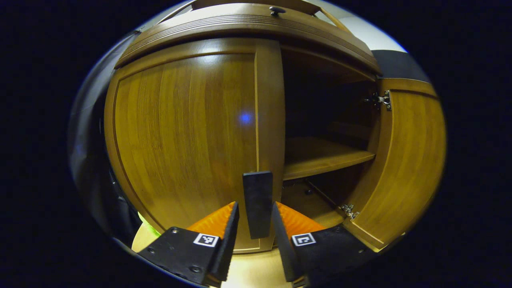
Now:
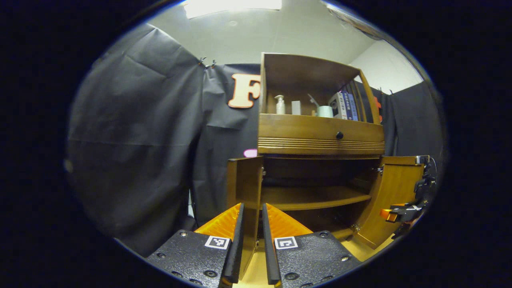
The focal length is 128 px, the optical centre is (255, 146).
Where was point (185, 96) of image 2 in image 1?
out of view
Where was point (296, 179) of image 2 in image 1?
hidden
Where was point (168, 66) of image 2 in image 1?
out of view
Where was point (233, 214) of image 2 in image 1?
on the gripper
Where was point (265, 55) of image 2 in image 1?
out of view
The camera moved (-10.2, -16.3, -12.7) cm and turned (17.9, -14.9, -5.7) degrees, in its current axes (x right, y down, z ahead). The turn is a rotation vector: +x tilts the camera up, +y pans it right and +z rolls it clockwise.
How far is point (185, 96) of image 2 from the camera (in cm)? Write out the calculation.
In image 1: out of view, so can't triangulate
Estimated depth ≈ 53.4 cm
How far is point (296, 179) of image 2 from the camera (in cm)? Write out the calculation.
In image 1: hidden, so can't triangulate
Estimated depth ≈ 64.5 cm
